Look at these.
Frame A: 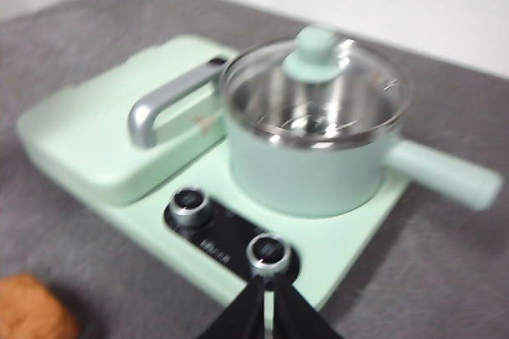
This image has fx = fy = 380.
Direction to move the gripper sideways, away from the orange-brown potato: right.
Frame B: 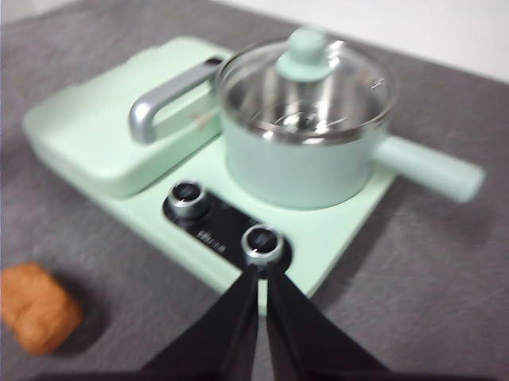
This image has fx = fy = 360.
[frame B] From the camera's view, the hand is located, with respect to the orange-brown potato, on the right.
